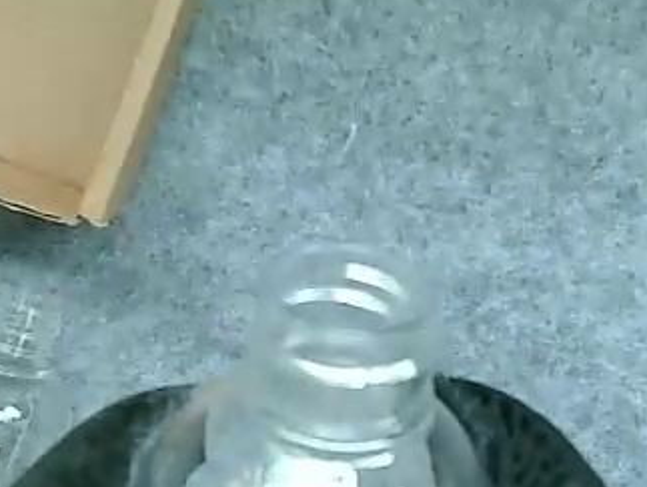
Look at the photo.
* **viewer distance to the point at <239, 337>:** 26 cm
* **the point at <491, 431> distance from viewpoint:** 11 cm
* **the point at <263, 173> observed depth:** 25 cm
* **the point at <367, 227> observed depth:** 25 cm
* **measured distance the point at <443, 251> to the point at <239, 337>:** 6 cm
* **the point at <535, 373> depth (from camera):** 26 cm
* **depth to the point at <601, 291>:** 26 cm
